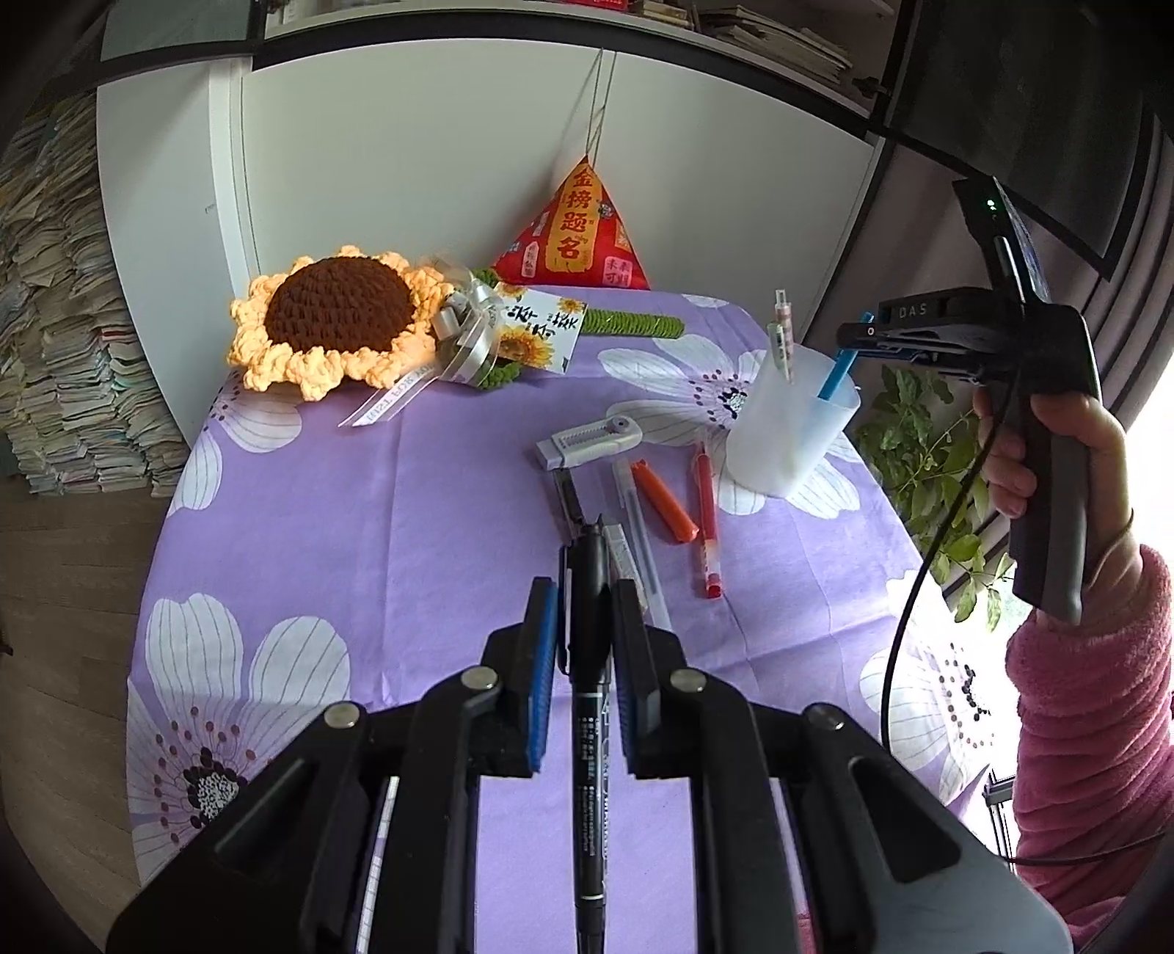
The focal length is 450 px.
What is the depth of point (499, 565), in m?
0.250
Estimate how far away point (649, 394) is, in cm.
37.7
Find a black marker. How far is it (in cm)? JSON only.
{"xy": [591, 704], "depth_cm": 10.5}
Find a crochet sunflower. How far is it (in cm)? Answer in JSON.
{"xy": [334, 323], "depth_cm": 28.3}
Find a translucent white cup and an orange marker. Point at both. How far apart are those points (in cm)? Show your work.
Translucent white cup: pixel (789, 434), depth ~ 27.9 cm
Orange marker: pixel (664, 501), depth ~ 29.1 cm
Gap across the image ~ 9.6 cm
Depth gap = 29.1 - 27.9 = 1.2 cm
Distance = sqrt(gap across the image**2 + depth gap**2) = sqrt(9.6**2 + 1.2**2) = 9.7 cm
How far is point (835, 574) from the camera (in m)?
0.283
